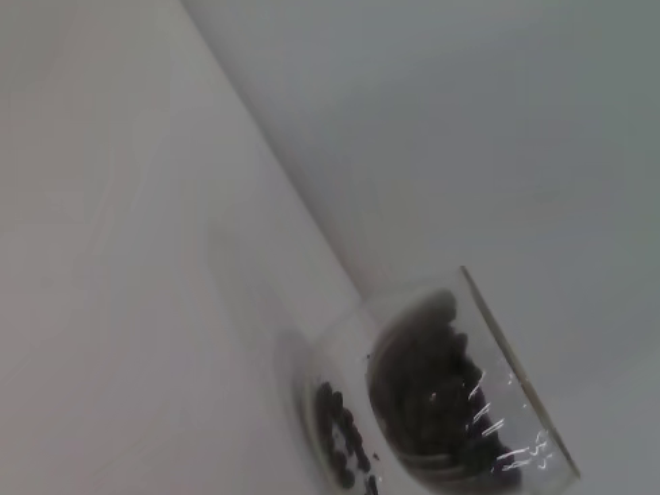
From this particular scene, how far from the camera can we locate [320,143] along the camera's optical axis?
55.8 cm

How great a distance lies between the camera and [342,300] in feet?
1.705

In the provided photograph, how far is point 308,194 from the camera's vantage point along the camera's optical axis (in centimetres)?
57.0

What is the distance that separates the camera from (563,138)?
559 millimetres

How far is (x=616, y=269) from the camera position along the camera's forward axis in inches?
23.33

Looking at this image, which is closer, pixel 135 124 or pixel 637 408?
pixel 135 124

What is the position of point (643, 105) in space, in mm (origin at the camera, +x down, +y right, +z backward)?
(-95, 208, -551)

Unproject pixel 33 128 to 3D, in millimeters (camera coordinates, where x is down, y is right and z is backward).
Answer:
(-32, -79, -221)

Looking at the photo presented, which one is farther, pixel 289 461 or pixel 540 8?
pixel 540 8

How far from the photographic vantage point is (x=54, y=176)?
21.7cm

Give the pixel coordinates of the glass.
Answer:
(450, 420)

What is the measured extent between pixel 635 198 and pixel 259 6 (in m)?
0.288

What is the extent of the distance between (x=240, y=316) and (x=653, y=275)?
397mm

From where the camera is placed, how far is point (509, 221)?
579 mm

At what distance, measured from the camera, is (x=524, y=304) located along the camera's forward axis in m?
0.600

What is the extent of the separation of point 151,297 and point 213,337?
0.034 meters

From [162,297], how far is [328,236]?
0.342 metres
